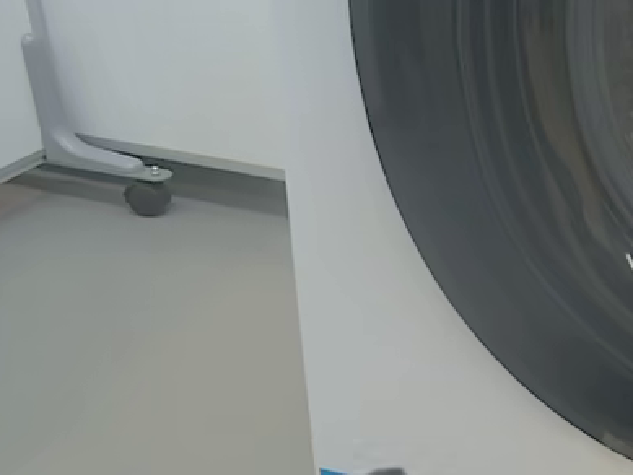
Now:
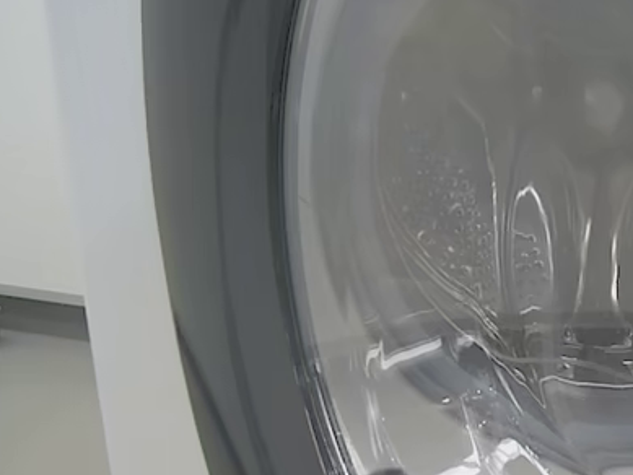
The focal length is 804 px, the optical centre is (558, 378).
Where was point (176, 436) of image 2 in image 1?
[366, 292]
